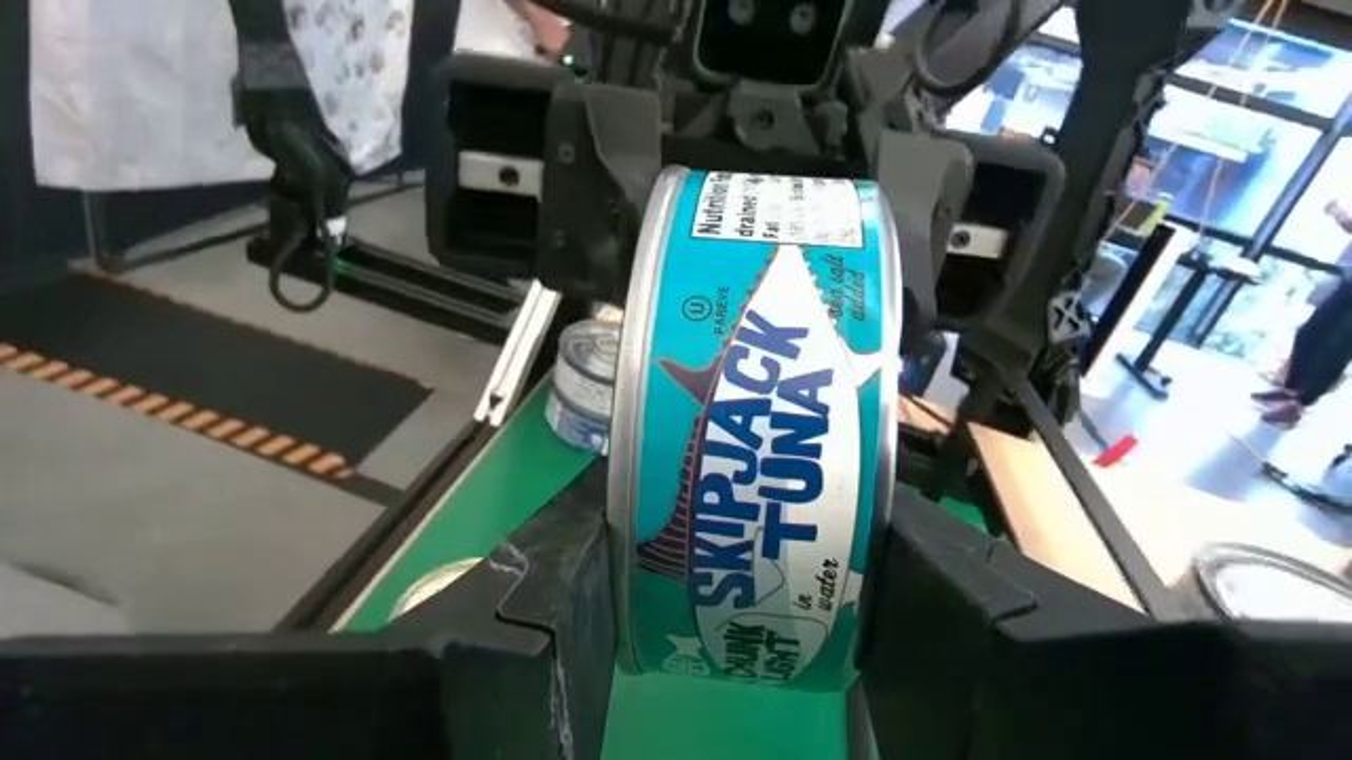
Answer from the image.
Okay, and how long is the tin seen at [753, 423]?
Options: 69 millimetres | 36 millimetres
69 millimetres
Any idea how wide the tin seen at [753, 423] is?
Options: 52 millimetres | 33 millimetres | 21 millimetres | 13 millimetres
33 millimetres
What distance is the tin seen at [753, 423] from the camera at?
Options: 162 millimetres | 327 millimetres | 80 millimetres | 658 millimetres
80 millimetres
